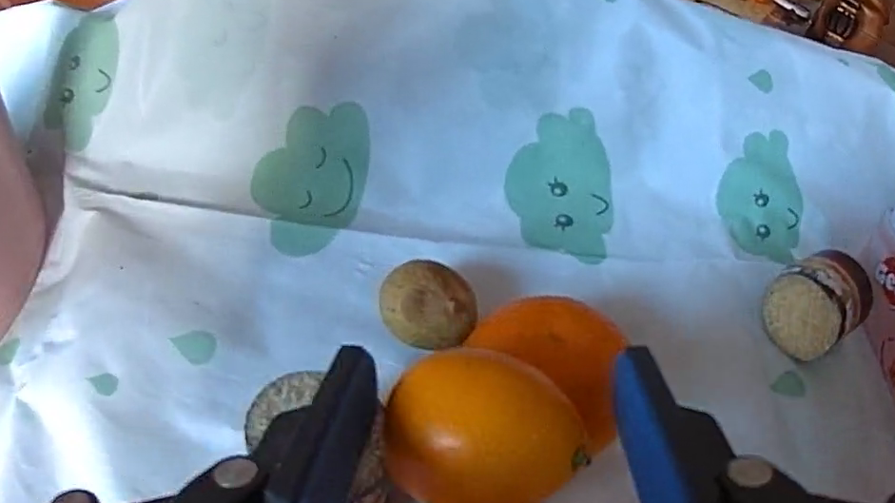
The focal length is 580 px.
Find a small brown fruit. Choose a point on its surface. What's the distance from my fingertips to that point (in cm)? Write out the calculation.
Where the fingertips would meet: pixel (492, 365), depth: about 13.1 cm
Small brown fruit: pixel (427, 303), depth: about 15.9 cm
Forward = object depth - fingertip depth = 15.9 - 13.1 = 2.8 cm
Right of the fingertips: about -1.8 cm
Down from the fingertips: about -1.0 cm
Straight-line distance = sqrt(forward^2 + right^2 + down^2) = sqrt(2.8^2 + (-1.8)^2 + (-1.0)^2) = 3.5 cm
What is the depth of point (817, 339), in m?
0.17
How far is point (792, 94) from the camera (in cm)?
24.2
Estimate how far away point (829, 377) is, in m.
0.18
